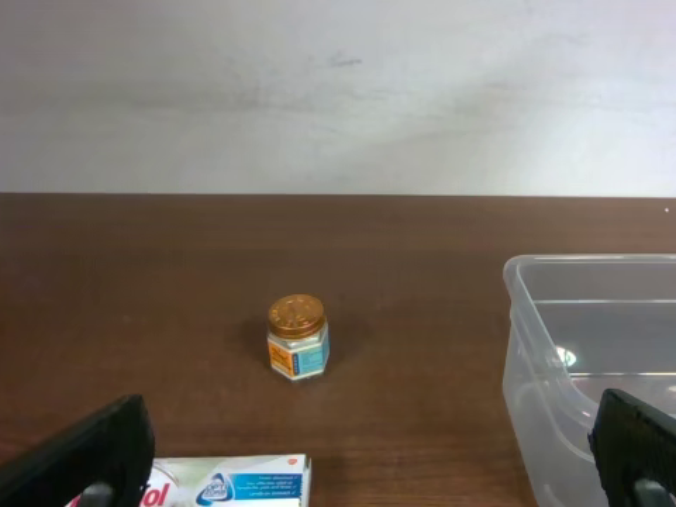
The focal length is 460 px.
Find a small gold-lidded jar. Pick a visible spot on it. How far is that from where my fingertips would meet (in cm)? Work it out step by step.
Where the fingertips would meet: pixel (373, 416), depth ≈ 9.5 cm
Small gold-lidded jar: pixel (299, 326), depth ≈ 31.8 cm
Ahead = object depth − fingertip depth = 31.8 − 9.5 = 22.3 cm
Right of the fingertips ≈ -5.4 cm
Down from the fingertips ≈ 1.6 cm
Straight-line distance = √(ahead² + right² + down²) = √(22.3² + (-5.4)² + 1.6²) = 23.0 cm
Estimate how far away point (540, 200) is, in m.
0.631
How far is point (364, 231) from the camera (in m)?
0.545
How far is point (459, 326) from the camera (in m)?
0.394
